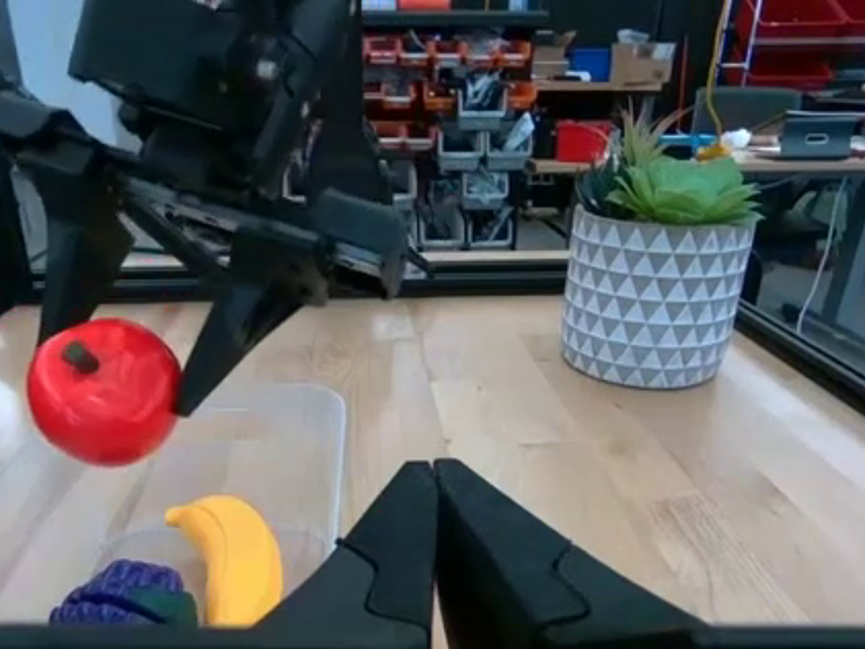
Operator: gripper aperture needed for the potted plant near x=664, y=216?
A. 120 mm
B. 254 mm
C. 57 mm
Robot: A
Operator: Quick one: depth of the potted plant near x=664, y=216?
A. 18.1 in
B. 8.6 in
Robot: A
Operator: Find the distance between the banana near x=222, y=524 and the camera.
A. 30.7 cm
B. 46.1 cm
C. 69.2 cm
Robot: A
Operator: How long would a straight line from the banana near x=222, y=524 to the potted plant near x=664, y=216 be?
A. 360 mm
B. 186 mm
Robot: A
